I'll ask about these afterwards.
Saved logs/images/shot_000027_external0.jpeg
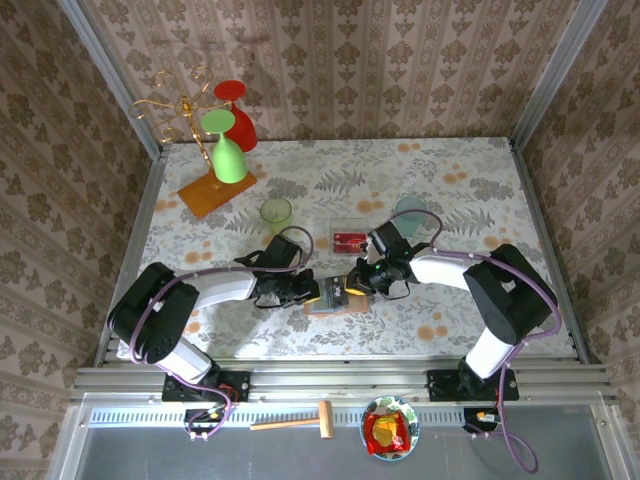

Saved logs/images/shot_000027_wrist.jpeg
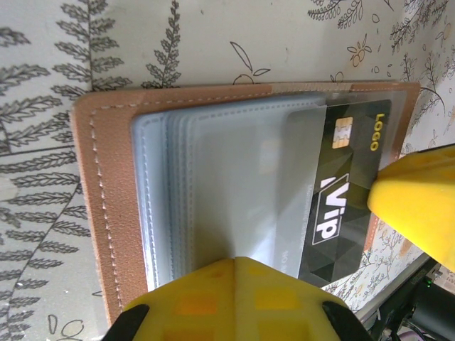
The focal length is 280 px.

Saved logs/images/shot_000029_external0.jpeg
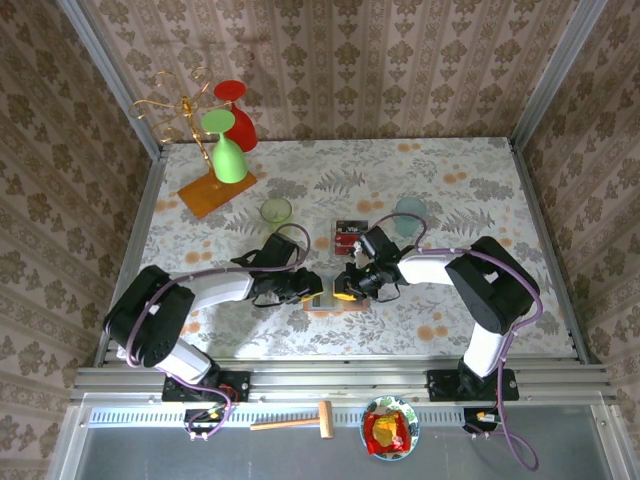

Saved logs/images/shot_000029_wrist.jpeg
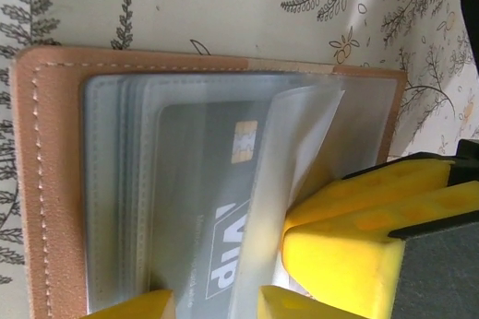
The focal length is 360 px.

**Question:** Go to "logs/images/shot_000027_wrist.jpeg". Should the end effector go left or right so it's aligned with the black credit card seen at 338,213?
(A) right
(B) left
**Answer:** A

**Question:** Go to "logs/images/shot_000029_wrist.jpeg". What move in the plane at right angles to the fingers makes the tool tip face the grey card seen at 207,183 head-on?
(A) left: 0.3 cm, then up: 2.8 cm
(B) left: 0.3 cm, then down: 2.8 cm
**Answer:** A

